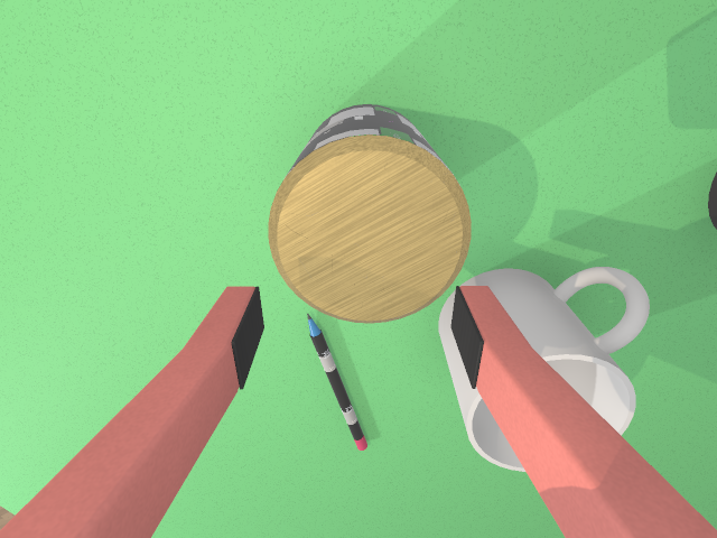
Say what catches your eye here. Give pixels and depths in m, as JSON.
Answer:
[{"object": "mug", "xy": [552, 342], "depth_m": 0.199}, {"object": "pen", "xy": [336, 383], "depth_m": 0.307}, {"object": "can", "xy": [369, 219], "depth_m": 0.137}]

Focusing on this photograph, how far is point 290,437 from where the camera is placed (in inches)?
13.75

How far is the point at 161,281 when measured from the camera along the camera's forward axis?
277mm

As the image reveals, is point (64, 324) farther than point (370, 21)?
Yes

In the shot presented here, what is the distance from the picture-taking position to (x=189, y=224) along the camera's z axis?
25.7 centimetres

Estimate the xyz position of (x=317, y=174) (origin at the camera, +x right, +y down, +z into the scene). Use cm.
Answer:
(-1.3, -3.1, 13.0)

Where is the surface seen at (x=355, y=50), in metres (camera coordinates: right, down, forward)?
(-0.001, -0.115, 0.210)

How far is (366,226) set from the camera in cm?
13.9

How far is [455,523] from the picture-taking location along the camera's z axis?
407 mm

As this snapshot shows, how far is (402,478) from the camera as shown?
37.4 cm

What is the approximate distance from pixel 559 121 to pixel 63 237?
31.7cm

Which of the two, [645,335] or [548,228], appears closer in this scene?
[548,228]

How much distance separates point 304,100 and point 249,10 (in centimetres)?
4.9

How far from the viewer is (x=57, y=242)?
0.264 metres

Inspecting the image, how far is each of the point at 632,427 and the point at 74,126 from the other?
1.532ft

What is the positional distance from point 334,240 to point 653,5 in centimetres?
20.7

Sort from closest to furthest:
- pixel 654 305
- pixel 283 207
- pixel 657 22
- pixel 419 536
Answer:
pixel 283 207 < pixel 657 22 < pixel 654 305 < pixel 419 536

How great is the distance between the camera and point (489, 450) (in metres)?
0.230
